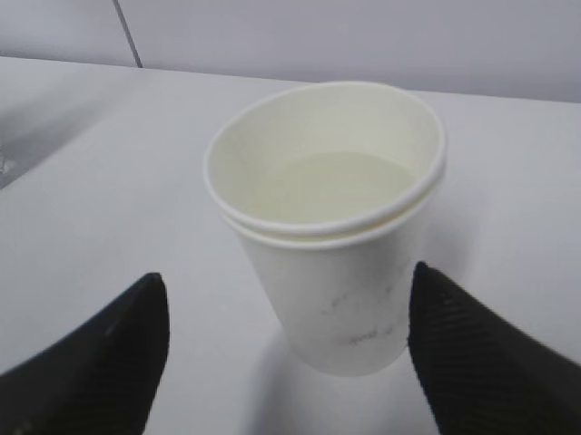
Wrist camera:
Is the cup at <336, 274> left or right of the gripper, and by how much?
right 1.3cm
wrist cam: the cup at <336, 274> above or below the jaws' center line, how far
up 0.6cm
